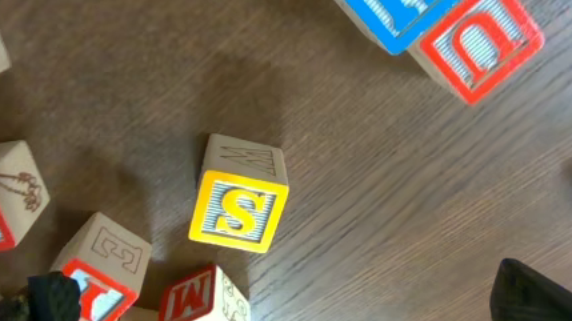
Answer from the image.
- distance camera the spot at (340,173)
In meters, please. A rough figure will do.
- about 0.19 m
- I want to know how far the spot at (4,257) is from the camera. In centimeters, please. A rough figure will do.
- about 19 cm
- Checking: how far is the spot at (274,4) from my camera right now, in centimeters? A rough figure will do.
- about 15 cm
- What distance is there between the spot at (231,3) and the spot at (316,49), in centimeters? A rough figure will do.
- about 4 cm
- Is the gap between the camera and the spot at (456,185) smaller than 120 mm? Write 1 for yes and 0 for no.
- 0
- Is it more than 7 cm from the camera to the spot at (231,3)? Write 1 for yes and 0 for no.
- 1
